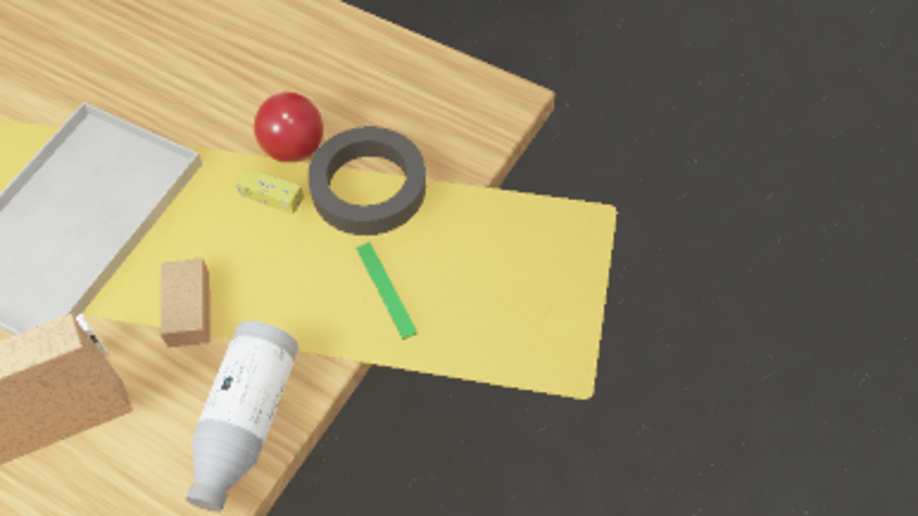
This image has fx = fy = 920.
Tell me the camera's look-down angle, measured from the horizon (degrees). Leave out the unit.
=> 57
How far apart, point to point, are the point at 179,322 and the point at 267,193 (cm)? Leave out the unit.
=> 15.5
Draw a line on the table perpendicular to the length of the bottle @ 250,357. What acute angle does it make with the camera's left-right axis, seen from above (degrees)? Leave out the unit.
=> 14
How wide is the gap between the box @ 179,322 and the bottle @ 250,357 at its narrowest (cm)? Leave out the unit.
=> 3.0
